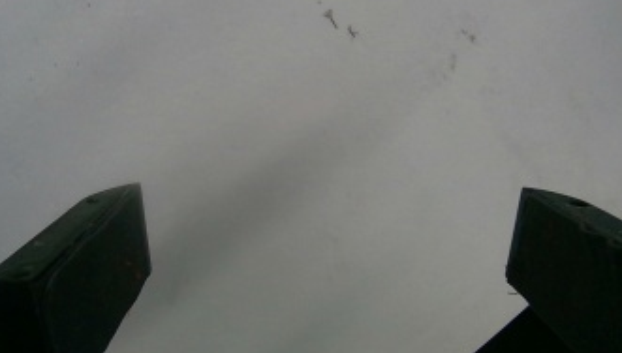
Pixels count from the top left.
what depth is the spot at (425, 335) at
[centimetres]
Approximately 20.7 centimetres.

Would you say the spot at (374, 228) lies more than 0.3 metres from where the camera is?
Nope.

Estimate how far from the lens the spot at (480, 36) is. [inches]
7.7 inches.

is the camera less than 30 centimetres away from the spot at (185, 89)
Yep.

